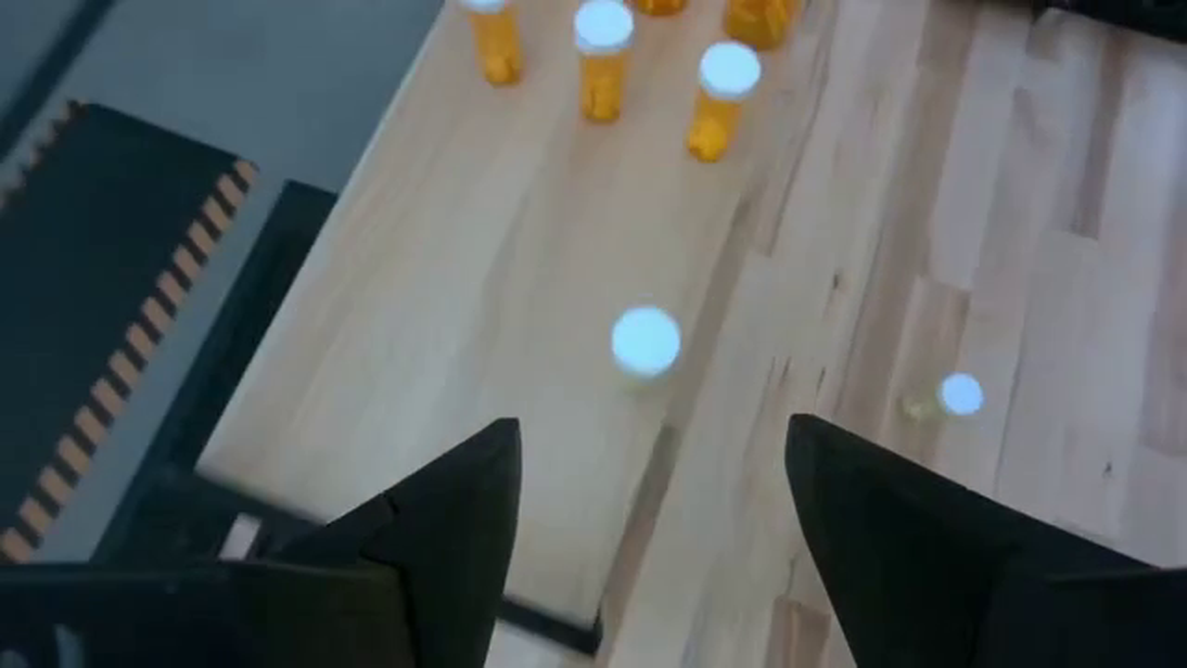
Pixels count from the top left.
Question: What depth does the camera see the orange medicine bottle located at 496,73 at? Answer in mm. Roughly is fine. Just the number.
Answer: 324

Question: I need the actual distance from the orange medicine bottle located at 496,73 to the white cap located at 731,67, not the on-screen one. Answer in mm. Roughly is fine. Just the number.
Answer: 131

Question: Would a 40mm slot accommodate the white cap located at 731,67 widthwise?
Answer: Yes

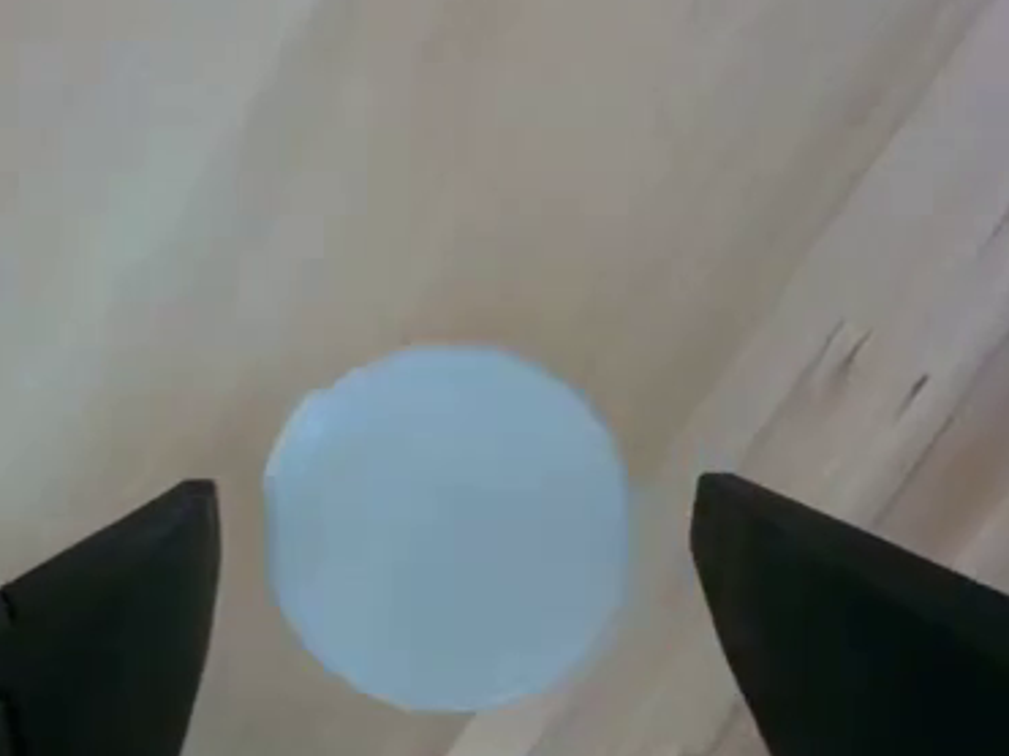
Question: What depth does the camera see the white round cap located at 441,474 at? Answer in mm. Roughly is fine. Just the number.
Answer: 106

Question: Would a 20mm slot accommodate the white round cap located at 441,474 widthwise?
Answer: No

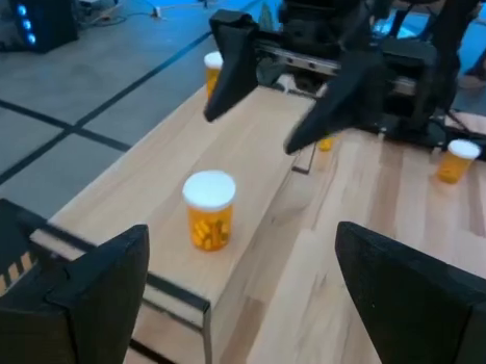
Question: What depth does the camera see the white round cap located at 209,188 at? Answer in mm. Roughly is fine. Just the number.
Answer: 291

